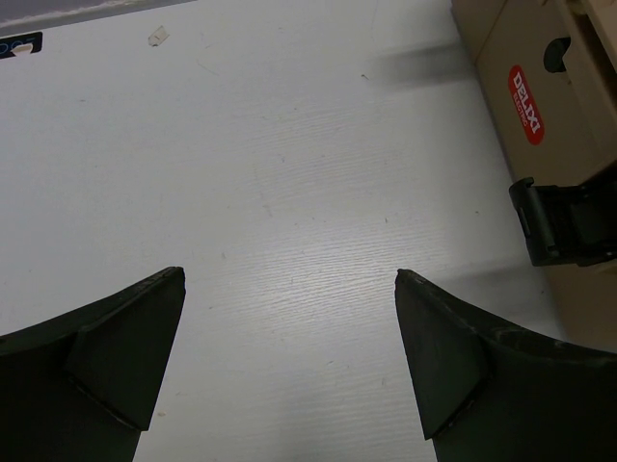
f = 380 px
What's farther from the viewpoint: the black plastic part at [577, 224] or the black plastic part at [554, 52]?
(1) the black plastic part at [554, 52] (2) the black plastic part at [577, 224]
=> 1
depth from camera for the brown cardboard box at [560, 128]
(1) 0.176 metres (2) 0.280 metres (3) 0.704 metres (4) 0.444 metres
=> 2
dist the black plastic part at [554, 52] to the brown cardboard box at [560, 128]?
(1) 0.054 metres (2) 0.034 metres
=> 1
